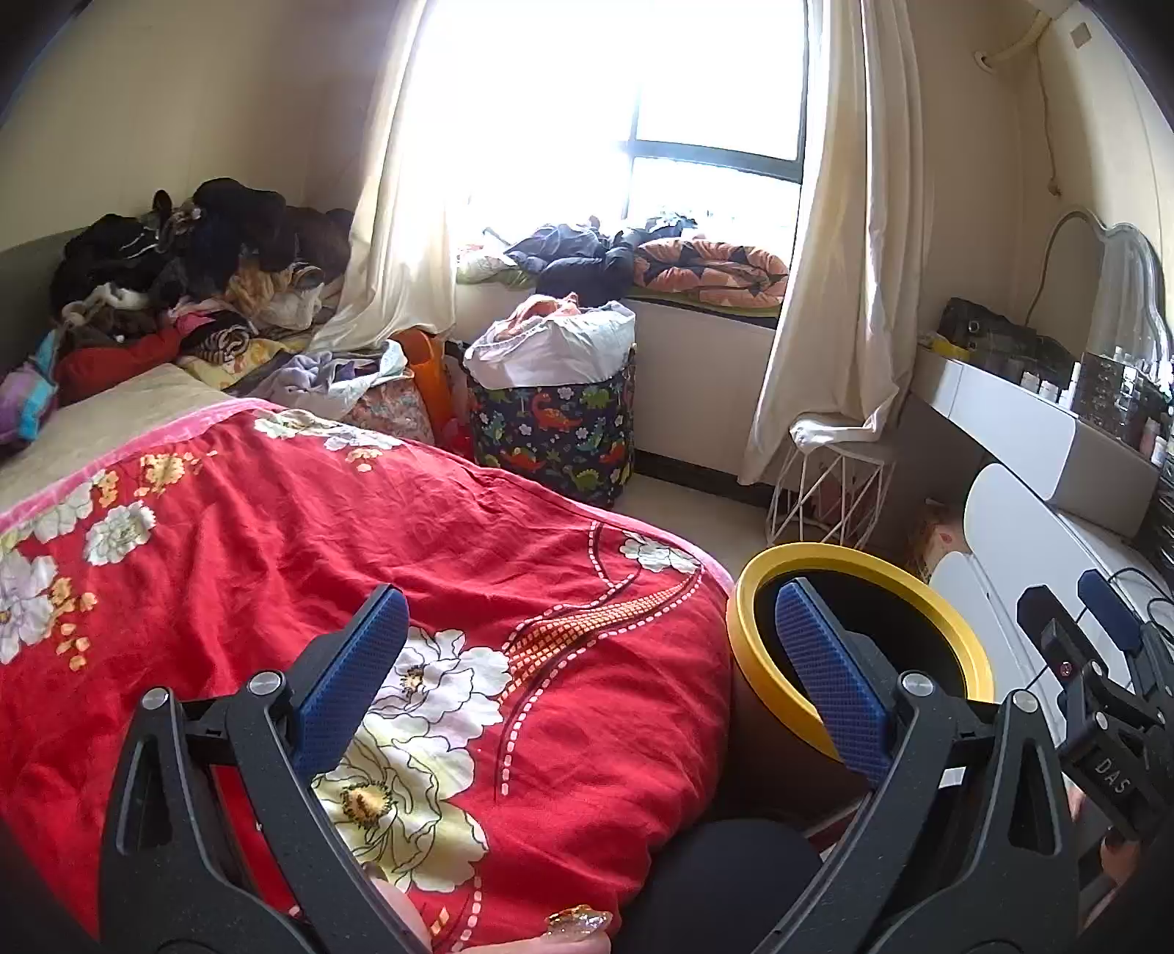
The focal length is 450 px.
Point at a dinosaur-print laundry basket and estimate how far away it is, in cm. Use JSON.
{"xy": [569, 439], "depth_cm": 125.5}
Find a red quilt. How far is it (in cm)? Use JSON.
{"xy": [544, 730], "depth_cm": 22.9}
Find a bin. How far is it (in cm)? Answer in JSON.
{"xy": [784, 770], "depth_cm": 25.6}
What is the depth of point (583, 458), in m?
1.294
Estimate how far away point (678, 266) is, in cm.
140.3
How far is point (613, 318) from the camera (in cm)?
128.1
